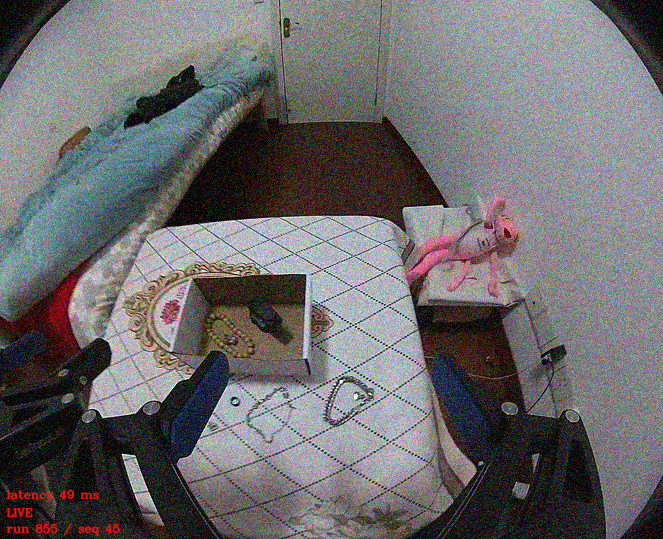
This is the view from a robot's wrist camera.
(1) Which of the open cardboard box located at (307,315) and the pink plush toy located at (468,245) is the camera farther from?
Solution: pink plush toy
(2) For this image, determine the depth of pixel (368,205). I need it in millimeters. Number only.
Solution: 1259
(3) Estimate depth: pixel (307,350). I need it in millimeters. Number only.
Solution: 279
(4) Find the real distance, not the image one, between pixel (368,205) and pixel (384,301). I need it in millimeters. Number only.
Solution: 965
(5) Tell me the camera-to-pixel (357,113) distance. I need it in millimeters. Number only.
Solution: 1935
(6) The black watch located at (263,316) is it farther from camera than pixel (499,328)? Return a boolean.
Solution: false
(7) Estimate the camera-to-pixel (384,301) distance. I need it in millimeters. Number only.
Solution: 398
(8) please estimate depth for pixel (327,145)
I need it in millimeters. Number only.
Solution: 1685
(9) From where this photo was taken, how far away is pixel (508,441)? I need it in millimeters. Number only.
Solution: 49
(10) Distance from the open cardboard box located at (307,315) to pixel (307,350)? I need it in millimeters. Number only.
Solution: 44
